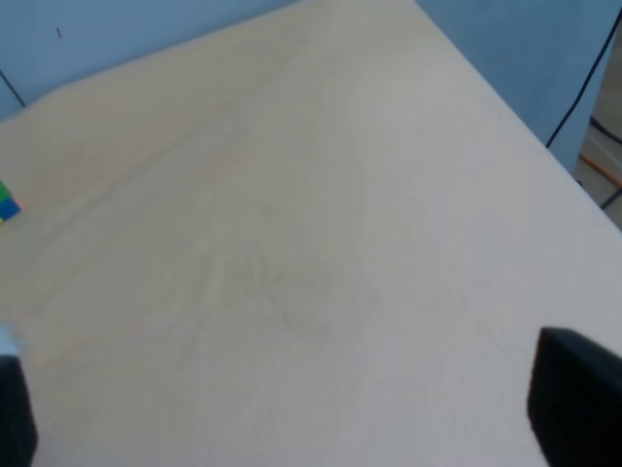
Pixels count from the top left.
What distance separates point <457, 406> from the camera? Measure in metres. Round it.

0.39 m

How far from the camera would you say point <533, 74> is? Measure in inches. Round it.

40 in

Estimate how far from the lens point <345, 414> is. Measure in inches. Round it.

15 in

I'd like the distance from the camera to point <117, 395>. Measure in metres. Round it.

0.42 m

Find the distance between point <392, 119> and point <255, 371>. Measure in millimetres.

272 mm

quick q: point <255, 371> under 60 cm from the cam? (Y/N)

Y

